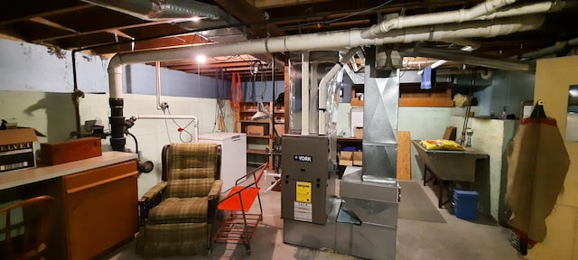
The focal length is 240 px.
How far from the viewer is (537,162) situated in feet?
6.68

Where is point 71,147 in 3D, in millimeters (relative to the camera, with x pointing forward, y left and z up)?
(2215, 1971, -160)

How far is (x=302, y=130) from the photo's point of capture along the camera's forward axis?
245 centimetres

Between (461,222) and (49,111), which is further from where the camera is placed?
(461,222)

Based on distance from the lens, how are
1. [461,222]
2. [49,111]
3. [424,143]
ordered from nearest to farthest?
[49,111] → [461,222] → [424,143]

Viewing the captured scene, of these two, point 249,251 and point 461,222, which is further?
point 461,222

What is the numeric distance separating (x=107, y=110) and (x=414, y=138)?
5.11m

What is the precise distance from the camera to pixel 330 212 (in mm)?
2553

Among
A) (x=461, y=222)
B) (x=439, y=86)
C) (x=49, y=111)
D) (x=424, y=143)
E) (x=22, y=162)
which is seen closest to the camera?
(x=22, y=162)

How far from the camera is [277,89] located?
18.9ft

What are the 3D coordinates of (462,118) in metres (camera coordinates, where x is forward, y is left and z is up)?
(4.11, -2.93, 0.19)

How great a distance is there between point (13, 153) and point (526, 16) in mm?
3851

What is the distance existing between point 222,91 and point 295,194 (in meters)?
3.95

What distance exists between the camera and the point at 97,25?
2238 millimetres

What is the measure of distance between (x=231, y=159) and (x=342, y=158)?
2.12 meters

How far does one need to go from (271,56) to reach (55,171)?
2266mm

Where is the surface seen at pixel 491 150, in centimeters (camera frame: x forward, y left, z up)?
(311, -258, -26)

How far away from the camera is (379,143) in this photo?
7.49 ft

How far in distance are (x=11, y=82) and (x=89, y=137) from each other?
86cm

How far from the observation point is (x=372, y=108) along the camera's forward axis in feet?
7.50

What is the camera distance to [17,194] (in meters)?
2.20

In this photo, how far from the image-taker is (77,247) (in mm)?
2037

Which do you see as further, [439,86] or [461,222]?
[439,86]
